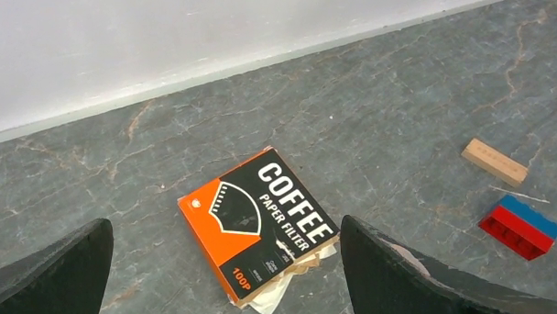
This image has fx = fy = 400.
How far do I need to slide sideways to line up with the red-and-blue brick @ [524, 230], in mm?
The left-right offset of the red-and-blue brick @ [524, 230] with respect to the end effector is 330 millimeters right.

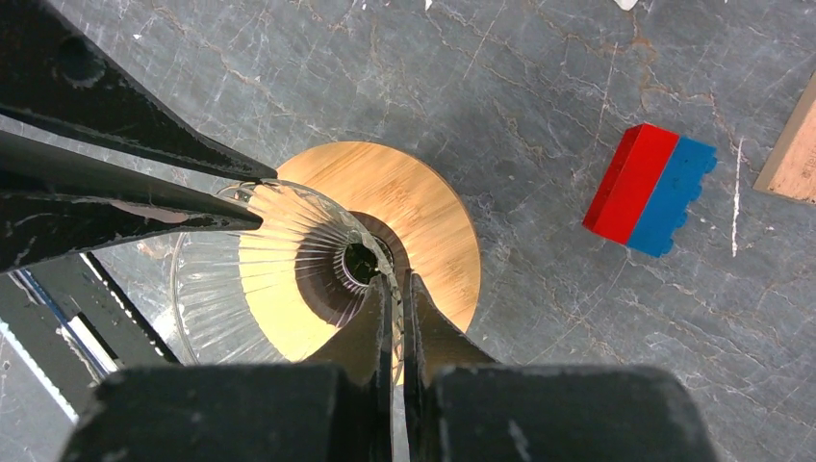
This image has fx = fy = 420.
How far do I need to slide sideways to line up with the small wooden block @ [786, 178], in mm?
The left-right offset of the small wooden block @ [786, 178] with respect to the end effector is 206 millimeters right.

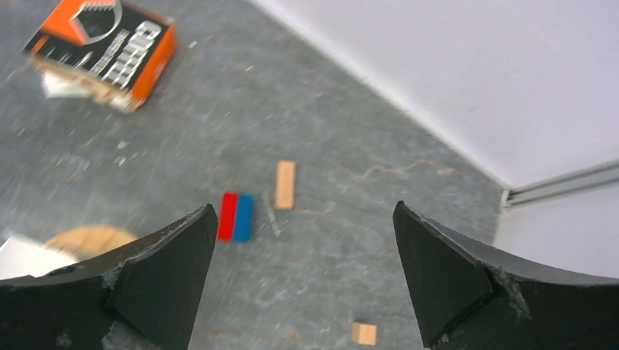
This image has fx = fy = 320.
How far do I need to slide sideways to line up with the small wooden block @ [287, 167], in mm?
The left-right offset of the small wooden block @ [287, 167] with respect to the end effector is 30 millimeters left.

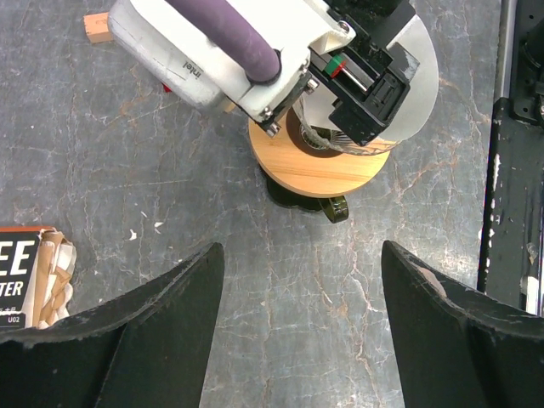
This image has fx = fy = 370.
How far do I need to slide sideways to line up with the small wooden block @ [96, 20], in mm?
The left-right offset of the small wooden block @ [96, 20] with respect to the end effector is 221 millimeters left.

